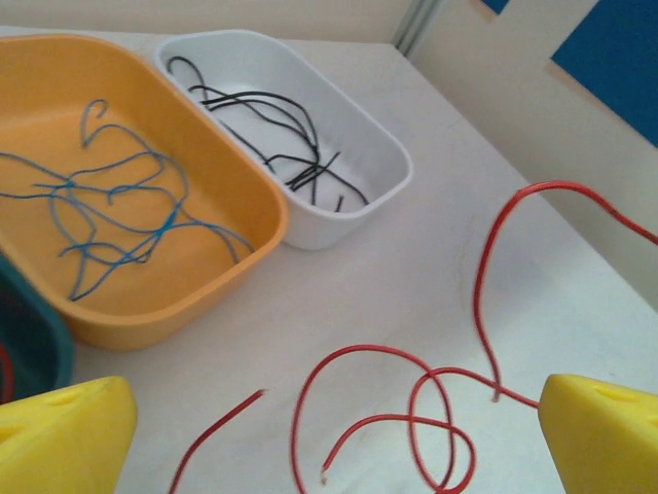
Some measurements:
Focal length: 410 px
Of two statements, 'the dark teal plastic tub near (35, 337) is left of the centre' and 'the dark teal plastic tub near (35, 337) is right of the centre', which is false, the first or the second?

the second

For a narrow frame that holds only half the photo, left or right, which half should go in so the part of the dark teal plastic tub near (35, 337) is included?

left

